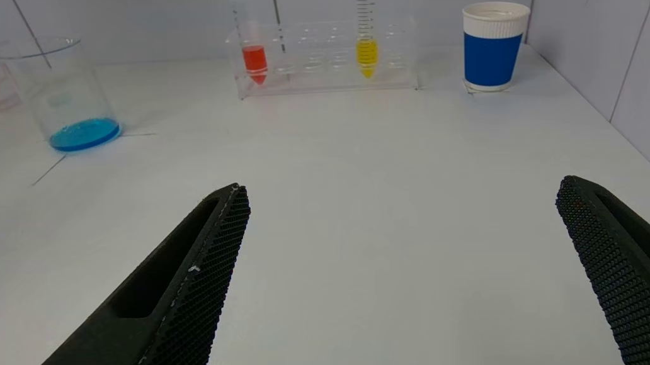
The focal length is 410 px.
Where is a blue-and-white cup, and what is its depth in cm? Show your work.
Pixel: (496, 19)
Endpoints: (464, 46), (519, 46)
Size in the image = 519 - 464 = 55 px
Physical size: about 6.4 cm
Depth = focal length * physical size / size in the image = 410 * 6.4 / 55 = 47.7 cm
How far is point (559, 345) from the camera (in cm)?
23.9
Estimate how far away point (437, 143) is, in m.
0.428
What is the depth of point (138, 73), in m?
0.644
